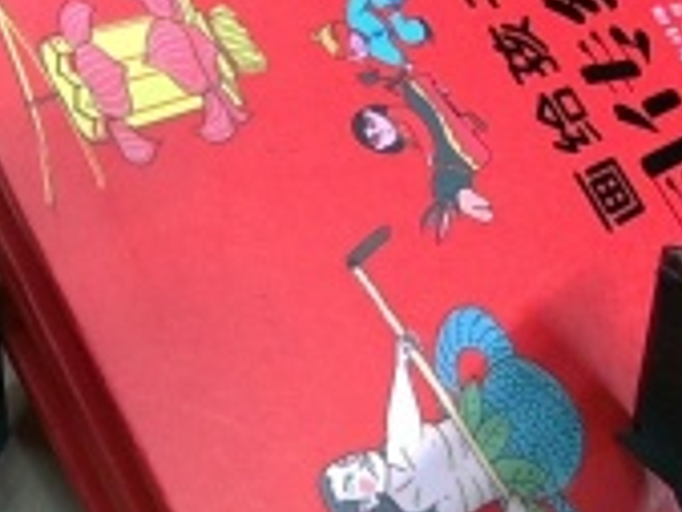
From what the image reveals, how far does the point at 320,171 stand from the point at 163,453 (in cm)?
3.6

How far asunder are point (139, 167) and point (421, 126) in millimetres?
37

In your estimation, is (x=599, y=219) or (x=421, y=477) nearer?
(x=421, y=477)

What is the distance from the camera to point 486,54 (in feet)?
0.385

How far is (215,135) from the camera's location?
92mm

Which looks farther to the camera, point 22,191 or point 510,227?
point 510,227

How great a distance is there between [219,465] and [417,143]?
0.151ft

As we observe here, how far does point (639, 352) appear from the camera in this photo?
0.335 ft

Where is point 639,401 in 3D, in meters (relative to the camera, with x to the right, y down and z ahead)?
(0.031, 0.015, 0.096)

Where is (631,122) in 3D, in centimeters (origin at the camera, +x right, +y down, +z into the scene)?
(4.0, -1.8, 12.6)

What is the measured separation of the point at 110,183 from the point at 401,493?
0.042 m

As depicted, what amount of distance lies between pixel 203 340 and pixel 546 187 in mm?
51

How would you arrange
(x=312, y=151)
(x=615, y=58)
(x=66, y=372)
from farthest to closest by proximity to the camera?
1. (x=615, y=58)
2. (x=312, y=151)
3. (x=66, y=372)

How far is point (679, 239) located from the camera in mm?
118

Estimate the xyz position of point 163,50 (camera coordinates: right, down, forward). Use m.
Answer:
(-0.019, -0.022, 0.093)

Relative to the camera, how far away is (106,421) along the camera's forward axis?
3.15 inches

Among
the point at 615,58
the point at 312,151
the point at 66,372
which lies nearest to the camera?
the point at 66,372

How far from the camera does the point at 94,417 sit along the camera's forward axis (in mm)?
81

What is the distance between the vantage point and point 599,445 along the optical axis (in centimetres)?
9.4

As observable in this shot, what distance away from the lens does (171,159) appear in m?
0.089

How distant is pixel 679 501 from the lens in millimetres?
96

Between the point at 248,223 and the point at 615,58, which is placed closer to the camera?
the point at 248,223

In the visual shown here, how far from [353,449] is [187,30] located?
48 millimetres
